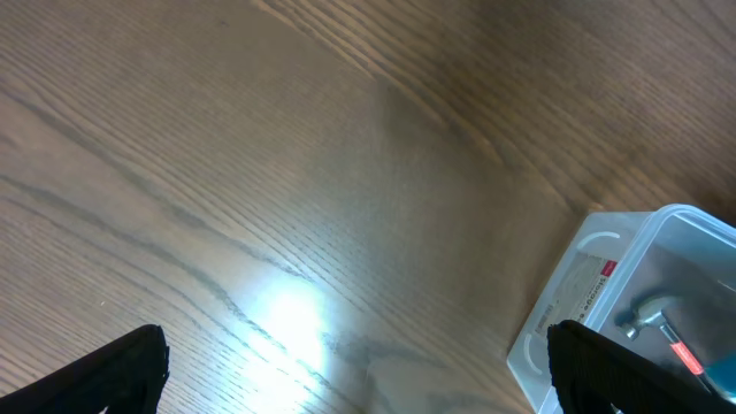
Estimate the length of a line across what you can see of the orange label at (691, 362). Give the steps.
Actual size ≈ 3.5 cm
Edges: (675, 343), (700, 374)
Size in the image = sqrt((700 - 675)^2 + (374 - 343)^2) = 40 px
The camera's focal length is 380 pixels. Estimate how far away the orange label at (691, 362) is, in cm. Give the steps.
Distance = focal length * actual size / size in the image = 380 * 3.5 / 40 = 33.2 cm
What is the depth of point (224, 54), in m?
0.333
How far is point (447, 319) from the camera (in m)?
0.343
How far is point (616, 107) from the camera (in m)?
0.337
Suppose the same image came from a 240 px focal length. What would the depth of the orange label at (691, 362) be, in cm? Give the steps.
Distance = focal length * actual size / size in the image = 240 * 3.5 / 40 = 21.0 cm
